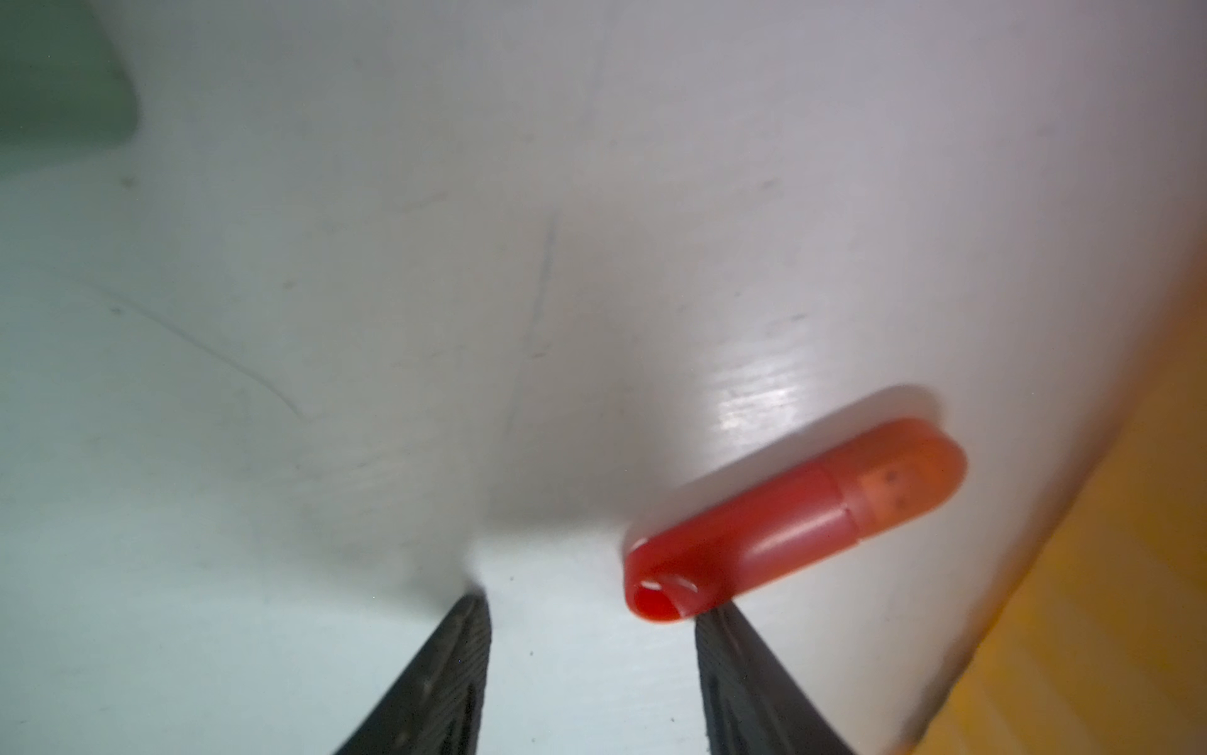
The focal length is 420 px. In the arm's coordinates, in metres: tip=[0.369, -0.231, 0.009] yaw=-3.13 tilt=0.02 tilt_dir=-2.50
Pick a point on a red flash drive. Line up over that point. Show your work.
Red flash drive: at (797, 516)
Going straight down, the gripper lands at: (599, 610)
Offset right in the image ≈ 0.035 m
Offset up in the image ≈ 0.033 m
Image right, in the arm's axes = (cos(yaw), sin(yaw)) = (cos(-3.13), sin(-3.13)) = (-1.000, -0.012)
Image up, in the arm's axes = (-sin(yaw), cos(yaw)) = (0.012, -1.000)
Move = offset right × image right + offset up × image up = 0.035 × (-1.000, -0.012) + 0.033 × (0.012, -1.000) = (-0.035, -0.033) m
Goal = tip + move = (0.369, -0.231) + (-0.035, -0.033) = (0.334, -0.264) m
Distance to move = √((-0.035)² + (-0.033)²) = 0.048 m
Already lined up (within 0.02 m)? 0.048 ≥ 0.02, so no
